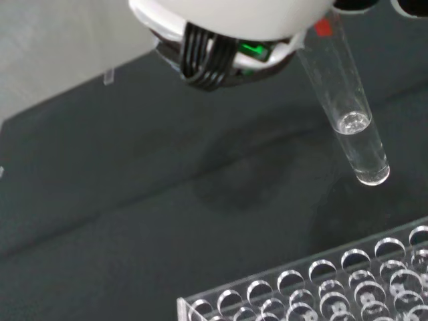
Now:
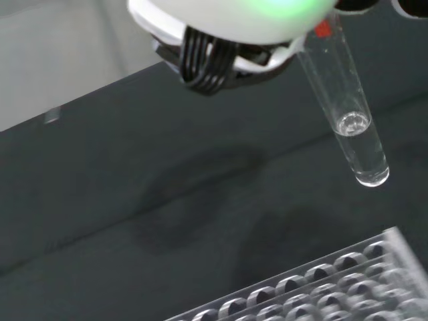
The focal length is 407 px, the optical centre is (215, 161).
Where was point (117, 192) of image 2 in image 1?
[178, 153]
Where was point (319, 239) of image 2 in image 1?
[408, 201]
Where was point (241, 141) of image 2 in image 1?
[310, 98]
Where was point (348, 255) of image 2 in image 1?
out of view
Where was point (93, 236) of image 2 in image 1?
[155, 196]
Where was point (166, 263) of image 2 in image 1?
[233, 225]
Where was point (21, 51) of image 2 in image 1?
[77, 12]
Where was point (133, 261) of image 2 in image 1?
[198, 222]
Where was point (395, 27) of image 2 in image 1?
out of view
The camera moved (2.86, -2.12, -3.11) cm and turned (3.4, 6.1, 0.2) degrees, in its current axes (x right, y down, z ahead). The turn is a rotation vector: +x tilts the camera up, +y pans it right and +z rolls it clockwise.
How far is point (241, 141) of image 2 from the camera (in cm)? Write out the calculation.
In image 1: (310, 98)
Lens distortion: small
With the camera's turn undone = (310, 98) rotated by (-3.4, -6.1, -0.2) degrees = (265, 123)
Shift in x = 265 - 241 = 24 px
Pixels from centre = 265 - 215 = 50 px
Depth = (focal length × move right - pixels from centre × move ahead) / shift = (407 × 2.86 - 50 × (-3.11)) / 24 = (1164.02 - (-155.5)) / 24 = 1319.52 / 24 = 55.0 cm
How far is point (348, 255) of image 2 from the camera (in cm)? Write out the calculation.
In image 1: out of view, so can't triangulate
Depth by eye ≈ 33.2 cm
